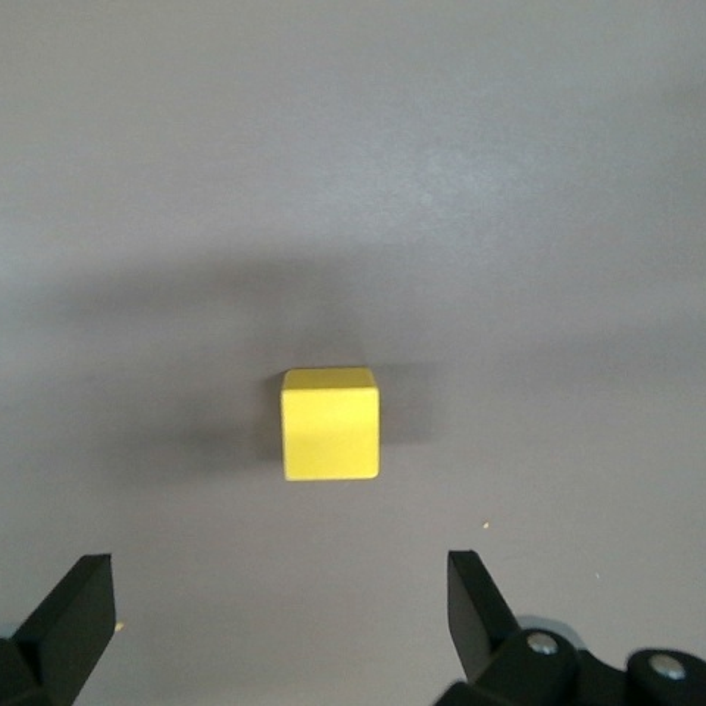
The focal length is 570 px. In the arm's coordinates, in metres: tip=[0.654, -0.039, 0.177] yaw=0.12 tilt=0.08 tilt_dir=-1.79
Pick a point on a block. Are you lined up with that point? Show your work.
Block: pixel (330, 422)
Where the gripper would land: (301, 423)
Gap right in the image ≈ 0.015 m
Gap up in the image ≈ 0.000 m
Image right, in the arm's axes = (cos(yaw), sin(yaw)) = (cos(0.12), sin(0.12)) = (0.993, 0.120)
Image up, in the arm's axes = (-sin(yaw), cos(yaw)) = (-0.120, 0.993)
Move = gap right × image right + gap up × image up = 0.015 × (0.993, 0.120) + 0.000 × (-0.120, 0.993) = (0.015, 0.002) m
Goal = tip + move = (0.654, -0.039) + (0.015, 0.002) = (0.669, -0.037) m
Distance to move = √(0.015² + 0.002²) = 0.015 m
Lined up (within 0.02 m)? 0.015 < 0.02, so yes
